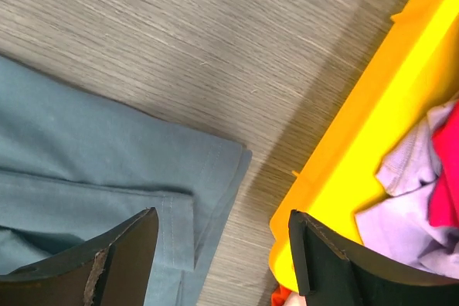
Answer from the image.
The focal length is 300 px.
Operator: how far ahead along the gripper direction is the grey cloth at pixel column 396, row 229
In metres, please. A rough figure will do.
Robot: 0.05 metres forward.
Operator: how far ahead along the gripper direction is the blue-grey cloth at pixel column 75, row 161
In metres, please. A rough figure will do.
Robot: 0.06 metres forward.
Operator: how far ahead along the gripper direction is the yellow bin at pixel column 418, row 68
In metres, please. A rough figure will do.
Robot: 0.07 metres forward.
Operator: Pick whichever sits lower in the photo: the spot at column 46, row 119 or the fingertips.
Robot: The fingertips are lower in the photo.
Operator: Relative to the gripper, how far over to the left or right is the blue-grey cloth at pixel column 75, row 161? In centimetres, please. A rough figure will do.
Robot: Roughly 10 centimetres to the left.
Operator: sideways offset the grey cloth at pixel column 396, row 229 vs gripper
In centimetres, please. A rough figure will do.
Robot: Looks like 15 centimetres to the right.
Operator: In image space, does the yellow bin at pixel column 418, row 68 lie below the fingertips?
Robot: No.
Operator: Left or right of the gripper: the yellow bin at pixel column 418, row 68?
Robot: The yellow bin at pixel column 418, row 68? right.
